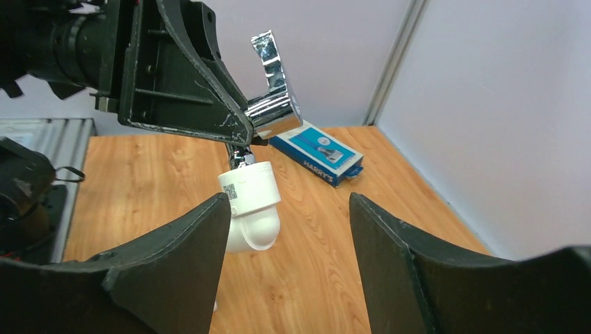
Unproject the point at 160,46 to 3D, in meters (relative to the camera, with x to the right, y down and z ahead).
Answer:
(-0.086, -0.078, 0.194)

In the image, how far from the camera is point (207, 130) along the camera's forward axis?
7.61 inches

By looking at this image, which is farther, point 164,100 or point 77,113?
point 77,113

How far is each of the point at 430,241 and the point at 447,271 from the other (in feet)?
0.099

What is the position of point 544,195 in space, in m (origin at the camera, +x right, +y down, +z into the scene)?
(0.434, 0.052, 0.509)

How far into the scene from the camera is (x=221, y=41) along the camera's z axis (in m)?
0.624

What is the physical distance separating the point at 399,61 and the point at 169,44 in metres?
0.722

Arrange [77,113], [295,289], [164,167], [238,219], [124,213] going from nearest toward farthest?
1. [238,219]
2. [295,289]
3. [124,213]
4. [164,167]
5. [77,113]

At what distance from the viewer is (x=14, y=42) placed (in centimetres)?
22.2

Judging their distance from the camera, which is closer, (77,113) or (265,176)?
(265,176)

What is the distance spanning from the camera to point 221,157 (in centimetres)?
63.3

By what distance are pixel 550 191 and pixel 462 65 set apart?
0.297m

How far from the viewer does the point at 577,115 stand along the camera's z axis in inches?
18.24

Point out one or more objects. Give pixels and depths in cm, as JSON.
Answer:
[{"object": "elbow", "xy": [251, 209], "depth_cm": 18.7}]

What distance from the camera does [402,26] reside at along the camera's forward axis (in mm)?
744

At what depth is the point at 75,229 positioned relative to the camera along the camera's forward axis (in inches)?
17.48

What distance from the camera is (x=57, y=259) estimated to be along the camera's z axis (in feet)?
1.311

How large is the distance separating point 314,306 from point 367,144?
472mm
